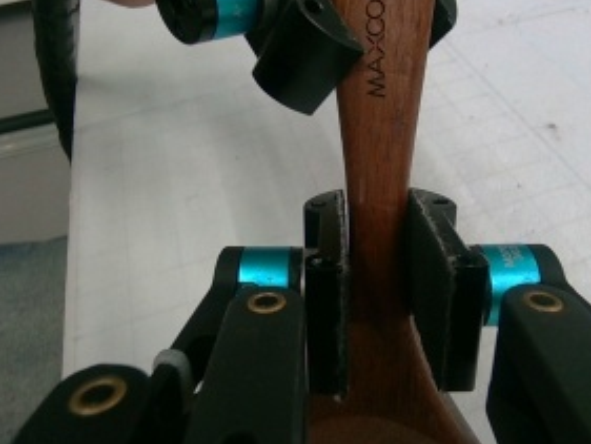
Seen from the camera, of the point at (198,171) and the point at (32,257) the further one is the point at (32,257).
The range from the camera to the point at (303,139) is 25.7 centimeters.
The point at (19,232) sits 112.3 centimeters from the camera.
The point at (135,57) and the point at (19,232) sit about 96.6 centimeters from each other.
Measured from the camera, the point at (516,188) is 21.9 centimeters away.
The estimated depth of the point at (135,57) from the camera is 33.0 centimeters.
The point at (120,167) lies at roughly 25.9 centimeters from the camera.
